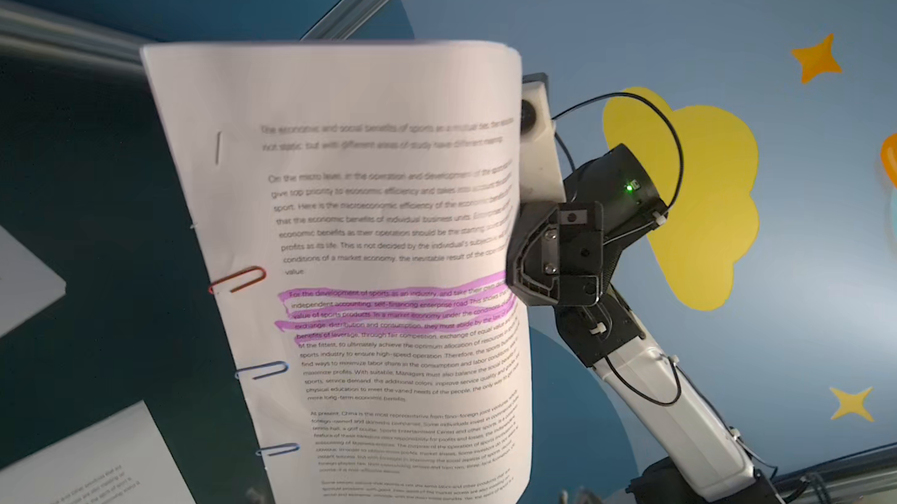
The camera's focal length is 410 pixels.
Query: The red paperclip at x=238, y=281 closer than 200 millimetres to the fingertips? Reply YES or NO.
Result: YES
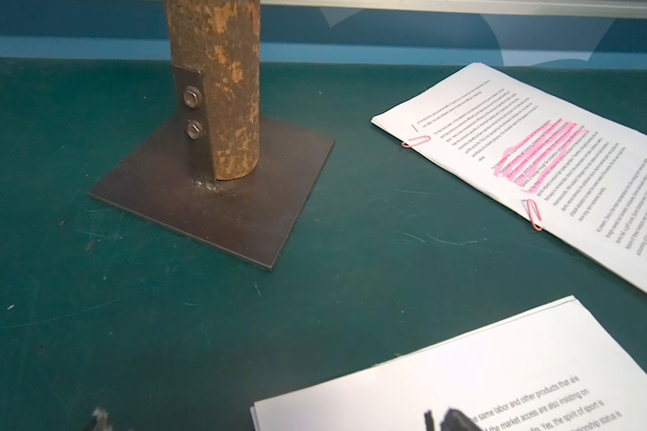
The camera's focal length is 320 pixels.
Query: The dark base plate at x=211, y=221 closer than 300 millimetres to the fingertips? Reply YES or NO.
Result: YES
